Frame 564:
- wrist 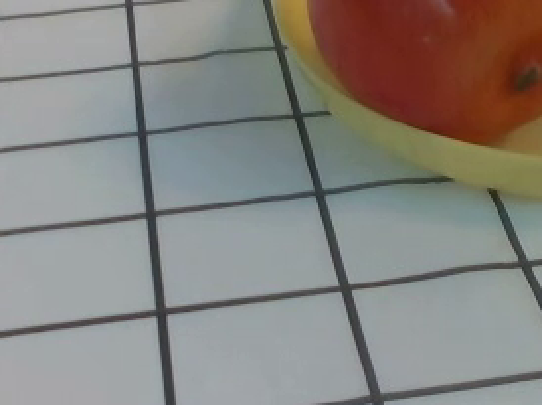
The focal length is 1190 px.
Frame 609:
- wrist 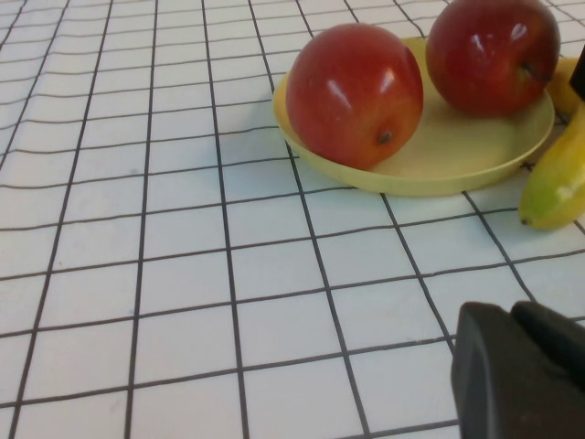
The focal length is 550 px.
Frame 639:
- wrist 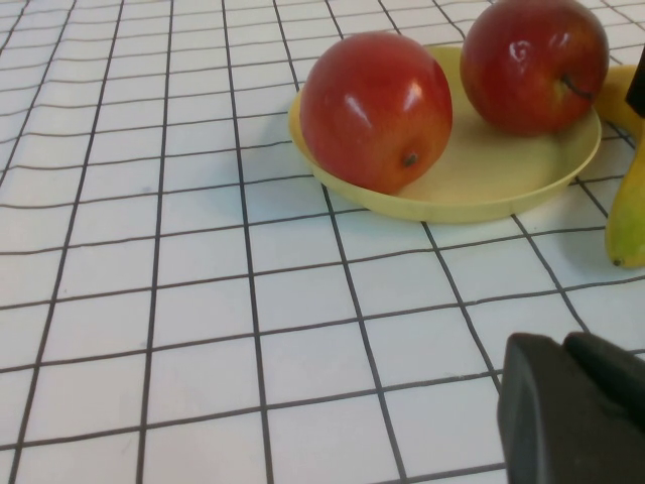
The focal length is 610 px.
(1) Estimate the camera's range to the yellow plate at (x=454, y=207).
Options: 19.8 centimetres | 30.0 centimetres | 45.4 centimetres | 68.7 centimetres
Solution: 30.0 centimetres
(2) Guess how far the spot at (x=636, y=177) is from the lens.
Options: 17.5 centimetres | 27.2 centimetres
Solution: 27.2 centimetres
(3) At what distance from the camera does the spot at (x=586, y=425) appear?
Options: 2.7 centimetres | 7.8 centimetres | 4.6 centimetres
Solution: 7.8 centimetres
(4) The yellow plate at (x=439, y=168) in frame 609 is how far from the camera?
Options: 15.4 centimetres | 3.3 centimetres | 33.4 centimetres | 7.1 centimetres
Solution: 33.4 centimetres
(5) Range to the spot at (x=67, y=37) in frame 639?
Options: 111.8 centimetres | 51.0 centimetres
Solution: 51.0 centimetres
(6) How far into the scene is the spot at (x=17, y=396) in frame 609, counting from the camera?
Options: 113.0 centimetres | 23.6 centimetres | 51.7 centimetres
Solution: 23.6 centimetres
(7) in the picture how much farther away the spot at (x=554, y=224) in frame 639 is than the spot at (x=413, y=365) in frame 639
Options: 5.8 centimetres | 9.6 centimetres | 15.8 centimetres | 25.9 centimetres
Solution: 5.8 centimetres
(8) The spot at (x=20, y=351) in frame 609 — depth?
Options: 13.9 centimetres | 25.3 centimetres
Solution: 25.3 centimetres
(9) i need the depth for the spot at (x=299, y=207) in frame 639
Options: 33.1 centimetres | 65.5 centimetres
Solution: 33.1 centimetres
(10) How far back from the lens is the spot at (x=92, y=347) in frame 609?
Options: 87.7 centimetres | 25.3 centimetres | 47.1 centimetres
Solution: 25.3 centimetres
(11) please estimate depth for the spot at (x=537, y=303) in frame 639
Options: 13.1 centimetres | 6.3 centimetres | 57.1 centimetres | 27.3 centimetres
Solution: 27.3 centimetres
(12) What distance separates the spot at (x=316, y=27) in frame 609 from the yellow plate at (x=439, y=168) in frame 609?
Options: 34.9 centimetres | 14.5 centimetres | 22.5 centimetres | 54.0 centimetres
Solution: 22.5 centimetres
